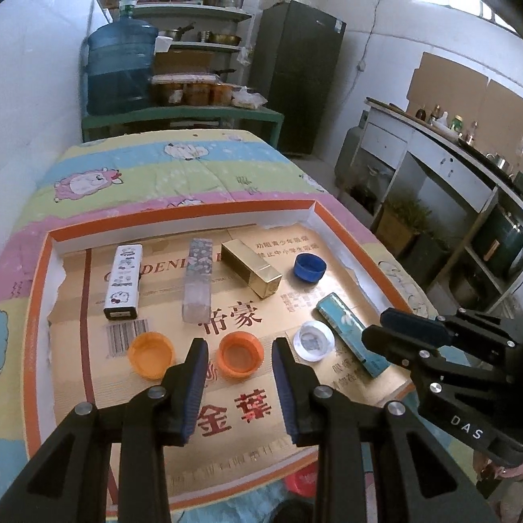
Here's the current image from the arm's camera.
Question: In image coordinates, is the teal box at <351, 332> located right or left of the gold box at <252, 268>?
Answer: Right.

Question: Getting the shallow orange-rimmed cardboard tray at <180, 223> to the white cap at <313, 341> means moving it which way on screen, right or left?
Answer: Right.

Question: Would the gold box at <252, 268> be too wide to fit between fingers spread 1.3cm apart? Yes or no?
Answer: Yes.

